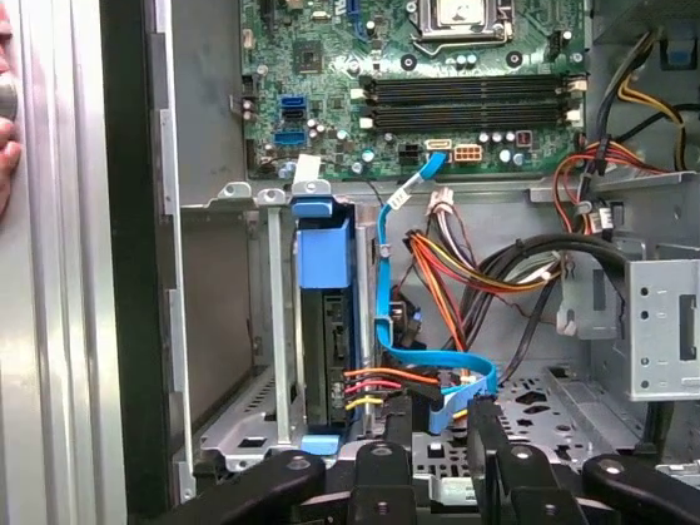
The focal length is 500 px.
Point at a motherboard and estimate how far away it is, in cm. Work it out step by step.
Position in the image: (402, 41)
Opposite edges: (242, 51), (584, 51)
Apparent size = 584 − 242 = 342 px
True size ≈ 24.7 cm
Distance = focal length × true size / apparent size = 500 × 24.7 / 342 = 36.1 cm
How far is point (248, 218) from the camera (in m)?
0.377
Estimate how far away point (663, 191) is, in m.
0.249
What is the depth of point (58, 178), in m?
0.386
